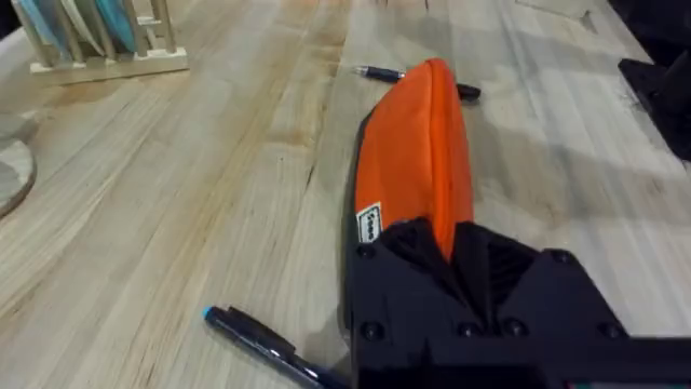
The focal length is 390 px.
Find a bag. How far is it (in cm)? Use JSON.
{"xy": [416, 151], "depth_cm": 22.2}
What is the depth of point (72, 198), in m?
0.273
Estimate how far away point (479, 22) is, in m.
0.573
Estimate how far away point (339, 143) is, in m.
0.354
